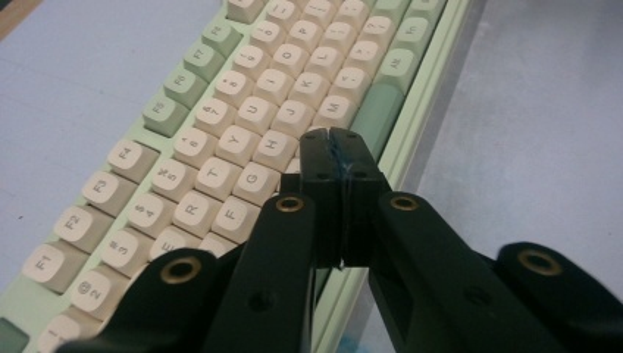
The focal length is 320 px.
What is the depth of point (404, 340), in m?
0.07
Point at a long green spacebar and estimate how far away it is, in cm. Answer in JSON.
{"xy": [379, 109], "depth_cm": 15.0}
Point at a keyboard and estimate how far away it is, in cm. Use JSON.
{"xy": [297, 66], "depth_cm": 17.0}
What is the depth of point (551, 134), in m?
0.16
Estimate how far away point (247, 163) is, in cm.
15.3
